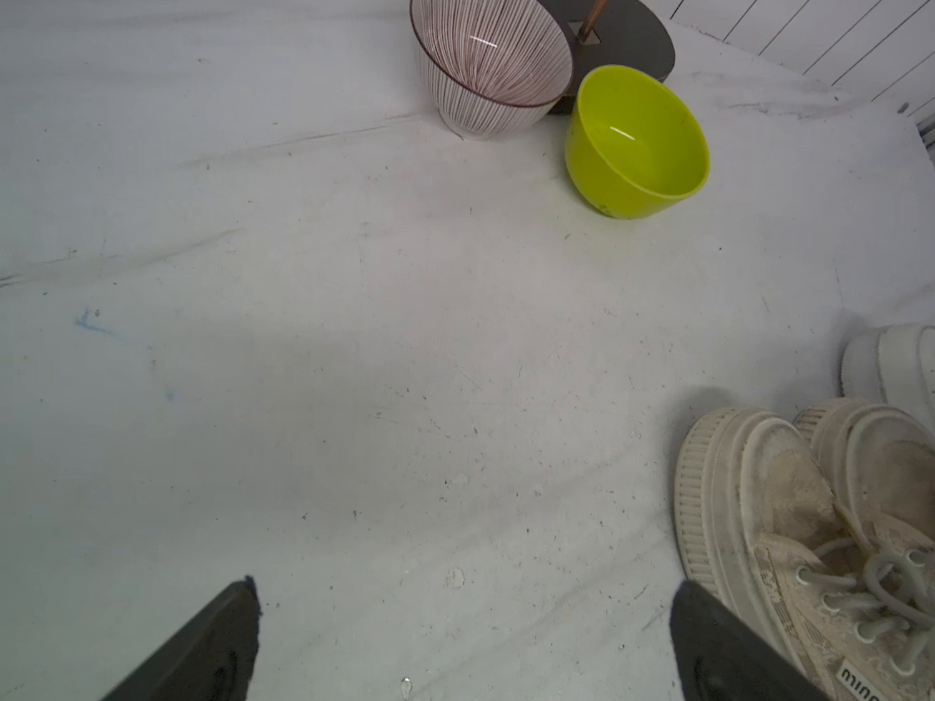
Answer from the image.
> Using the beige shoe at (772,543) as the baseline, is the glossy lime-green plastic bowl at (639,163) farther from the camera or closer to it?
farther
> In terms of the image's left and right, which way does the thin-striped ceramic bowl at (497,64) go to reach the beige shoe?
right
> For the glossy lime-green plastic bowl at (639,163) to end up at the thin-striped ceramic bowl at (497,64), does it shift right or left?
left
